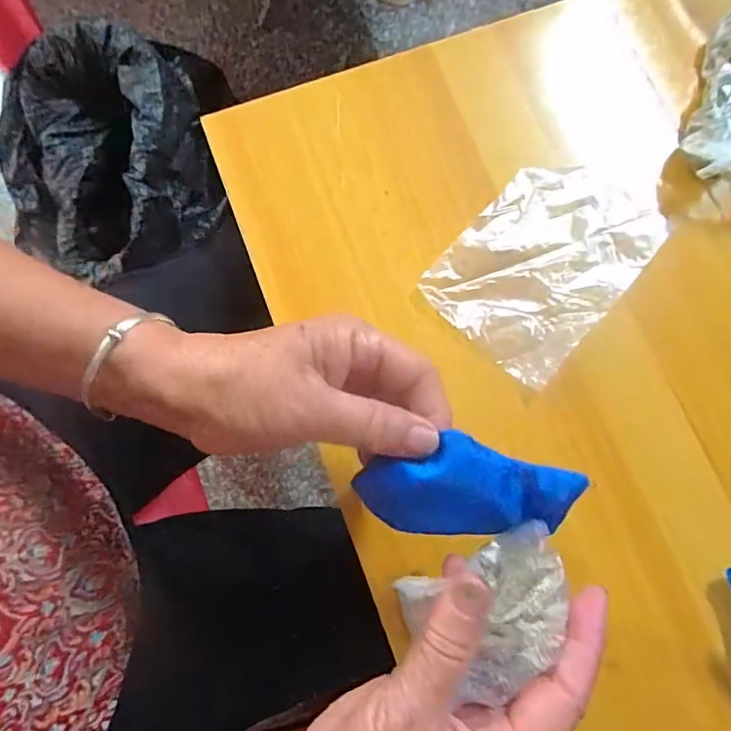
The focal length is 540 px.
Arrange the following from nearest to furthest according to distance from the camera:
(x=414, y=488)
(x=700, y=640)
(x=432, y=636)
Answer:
(x=432, y=636)
(x=414, y=488)
(x=700, y=640)

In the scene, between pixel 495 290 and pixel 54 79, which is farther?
pixel 54 79

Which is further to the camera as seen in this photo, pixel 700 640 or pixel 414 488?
pixel 700 640

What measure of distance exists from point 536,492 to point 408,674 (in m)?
0.089

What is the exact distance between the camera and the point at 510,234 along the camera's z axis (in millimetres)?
349

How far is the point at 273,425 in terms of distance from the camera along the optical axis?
219mm

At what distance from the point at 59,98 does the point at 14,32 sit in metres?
0.143

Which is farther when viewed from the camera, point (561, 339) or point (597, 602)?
point (561, 339)

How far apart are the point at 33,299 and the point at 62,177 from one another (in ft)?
1.711

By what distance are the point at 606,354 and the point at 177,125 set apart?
0.572 m

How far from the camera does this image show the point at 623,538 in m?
0.321

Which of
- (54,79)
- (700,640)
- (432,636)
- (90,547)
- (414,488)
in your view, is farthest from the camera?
(54,79)

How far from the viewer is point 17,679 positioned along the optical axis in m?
0.253

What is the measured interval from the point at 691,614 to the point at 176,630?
14.57 inches

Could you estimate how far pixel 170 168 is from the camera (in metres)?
0.643

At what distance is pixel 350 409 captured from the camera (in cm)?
22.4

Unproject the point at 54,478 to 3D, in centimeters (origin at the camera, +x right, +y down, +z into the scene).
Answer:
(-19.6, 7.1, 34.1)

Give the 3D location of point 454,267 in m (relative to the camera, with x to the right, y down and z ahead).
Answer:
(0.056, -0.062, 0.342)

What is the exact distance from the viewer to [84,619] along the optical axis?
1.045 ft

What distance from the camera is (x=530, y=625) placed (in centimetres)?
23.1

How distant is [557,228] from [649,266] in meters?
0.063

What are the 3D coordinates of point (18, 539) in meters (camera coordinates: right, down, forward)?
(-0.184, 0.092, 0.287)

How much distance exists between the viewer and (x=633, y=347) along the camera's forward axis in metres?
0.331
